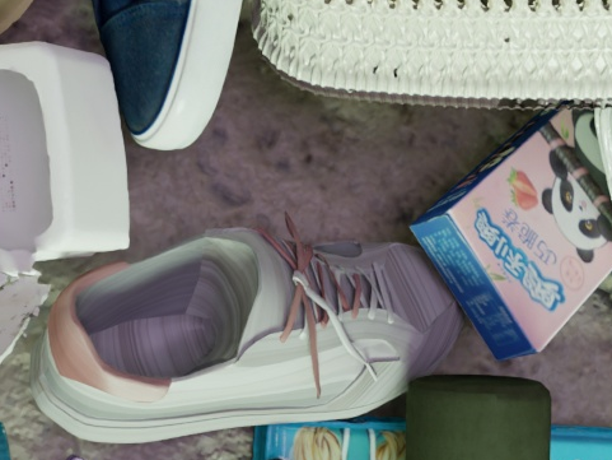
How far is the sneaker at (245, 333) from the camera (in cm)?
56.6
